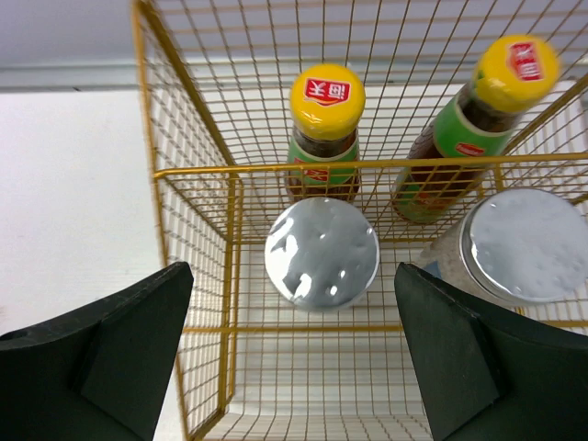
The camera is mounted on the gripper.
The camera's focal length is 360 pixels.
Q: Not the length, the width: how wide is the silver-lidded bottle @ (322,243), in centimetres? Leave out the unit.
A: 5.5
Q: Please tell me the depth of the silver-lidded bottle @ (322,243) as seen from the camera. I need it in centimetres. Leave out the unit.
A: 17.6
